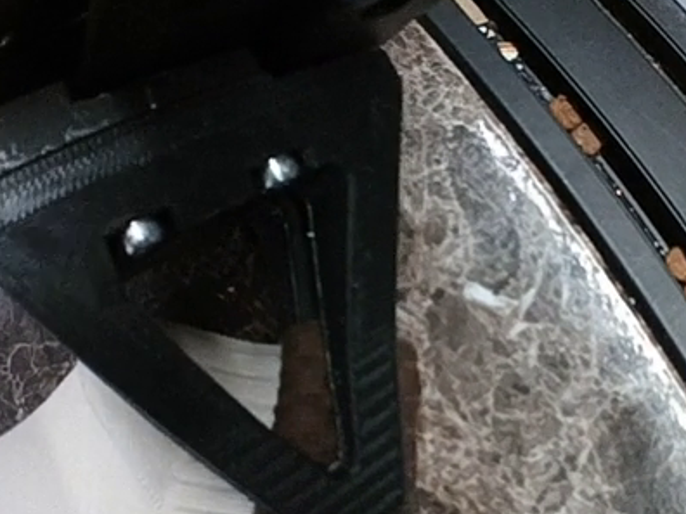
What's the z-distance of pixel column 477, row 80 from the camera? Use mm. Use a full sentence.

The z-distance from the camera to pixel column 477, row 80 is 137 millimeters.

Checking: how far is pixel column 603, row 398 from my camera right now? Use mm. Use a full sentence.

From where the picture was taken, pixel column 603, row 398 is about 112 millimeters away.

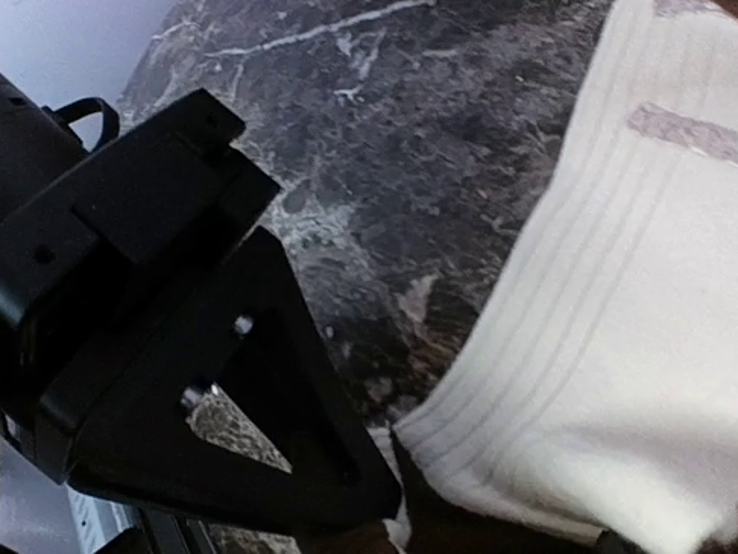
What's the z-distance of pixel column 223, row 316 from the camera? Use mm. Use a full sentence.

The z-distance from the camera to pixel column 223, row 316 is 103 millimeters.

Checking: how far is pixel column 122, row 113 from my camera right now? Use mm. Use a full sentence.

From where the picture was taken, pixel column 122, row 113 is about 522 millimeters away.

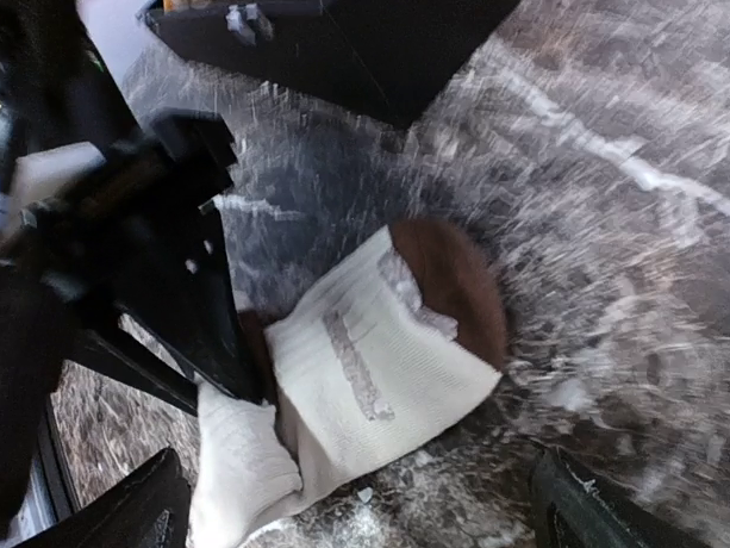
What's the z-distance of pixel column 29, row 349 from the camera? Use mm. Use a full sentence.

The z-distance from the camera to pixel column 29, row 349 is 53 millimeters.

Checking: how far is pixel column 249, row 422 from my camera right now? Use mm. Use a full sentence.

From where the picture was taken, pixel column 249, row 422 is about 131 millimeters away.

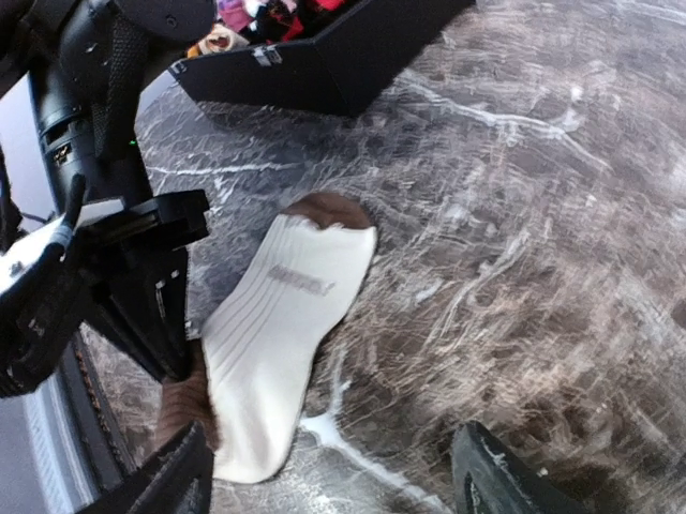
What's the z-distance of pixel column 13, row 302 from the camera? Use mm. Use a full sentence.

The z-distance from the camera to pixel column 13, row 302 is 79 millimeters.

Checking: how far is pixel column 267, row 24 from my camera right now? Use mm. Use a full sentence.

From where the picture was taken, pixel column 267, row 24 is about 310 millimeters away.

